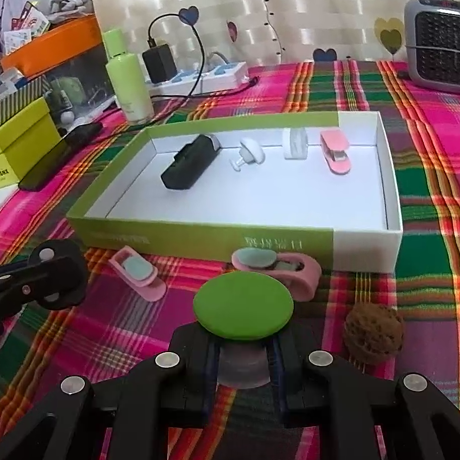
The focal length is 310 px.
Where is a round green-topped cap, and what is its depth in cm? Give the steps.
Location: (240, 305)
Edge pixels: (193, 305), (293, 305)
Apparent size = 293 − 193 = 100 px
Actual size ≈ 3.3 cm
Distance from the camera = focal length × actual size ÷ apparent size = 310 × 3.3 ÷ 100 = 10.2 cm
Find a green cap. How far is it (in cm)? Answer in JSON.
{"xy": [114, 39], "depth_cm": 36.1}
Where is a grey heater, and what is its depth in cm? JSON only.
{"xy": [447, 48], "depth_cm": 28.9}
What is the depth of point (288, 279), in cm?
15.9
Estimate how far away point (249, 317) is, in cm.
9.3
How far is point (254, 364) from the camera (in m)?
0.091
